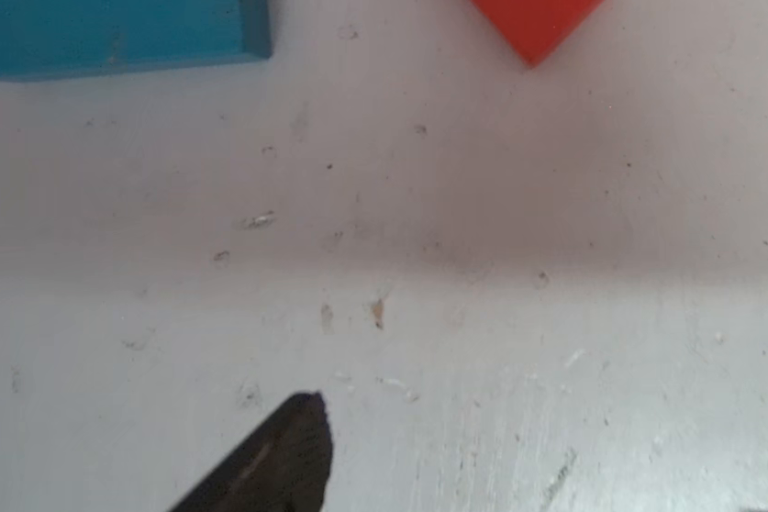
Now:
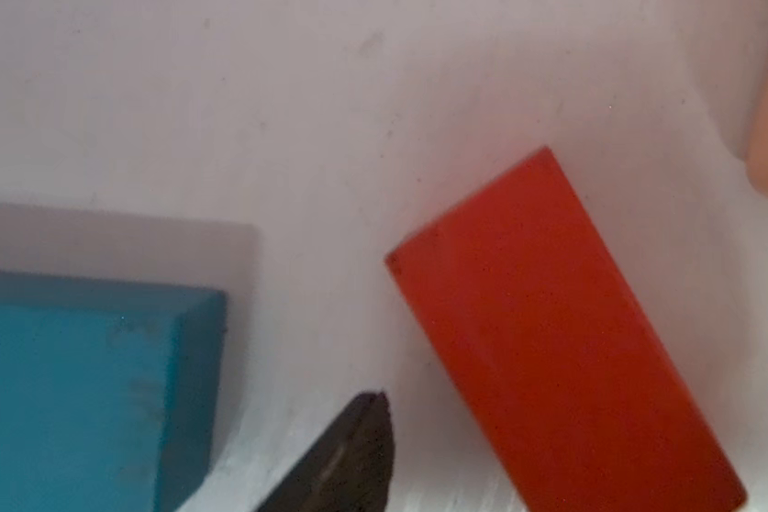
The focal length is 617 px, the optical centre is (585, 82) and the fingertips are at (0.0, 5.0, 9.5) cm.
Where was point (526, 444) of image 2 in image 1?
out of view
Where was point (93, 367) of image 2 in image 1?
out of view
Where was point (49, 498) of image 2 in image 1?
[176, 35]
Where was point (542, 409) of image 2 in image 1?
out of view
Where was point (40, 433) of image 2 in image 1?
out of view
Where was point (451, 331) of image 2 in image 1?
out of view
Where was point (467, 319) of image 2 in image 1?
out of view
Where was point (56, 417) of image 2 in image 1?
out of view
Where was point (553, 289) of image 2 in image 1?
out of view
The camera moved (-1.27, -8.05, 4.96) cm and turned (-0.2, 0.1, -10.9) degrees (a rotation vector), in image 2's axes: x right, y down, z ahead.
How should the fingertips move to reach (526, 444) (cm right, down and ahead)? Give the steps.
Same point in image 1: out of view, so can't triangulate
Depth by eye ≈ 9.2 cm
Right of the camera ≈ -0.9 cm
Down from the camera ≈ 5.1 cm
Offset = (right, down, depth) − fingertips = (-0.9, 5.1, 9.2) − (0.0, 5.0, 9.5) = (-0.9, 0.1, -0.3) cm
Is that point where the fingertips would close? yes
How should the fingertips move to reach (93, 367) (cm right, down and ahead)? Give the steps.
Same point in image 1: out of view, so can't triangulate
Depth by eye ≈ 8.6 cm
Right of the camera ≈ -6.9 cm
Down from the camera ≈ 3.7 cm
Offset = (right, down, depth) − fingertips = (-6.9, 3.7, 8.6) − (0.0, 5.0, 9.5) = (-6.9, -1.3, -0.9) cm
Is that point where the fingertips would close? no
